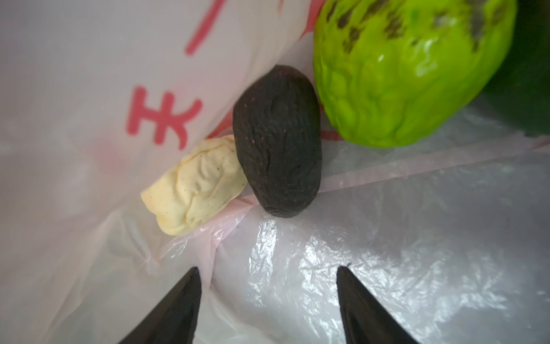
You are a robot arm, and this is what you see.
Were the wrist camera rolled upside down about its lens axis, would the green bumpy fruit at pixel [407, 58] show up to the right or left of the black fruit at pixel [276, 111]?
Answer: left
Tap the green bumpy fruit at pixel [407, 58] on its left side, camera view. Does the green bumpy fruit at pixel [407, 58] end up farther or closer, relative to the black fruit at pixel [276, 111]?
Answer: farther
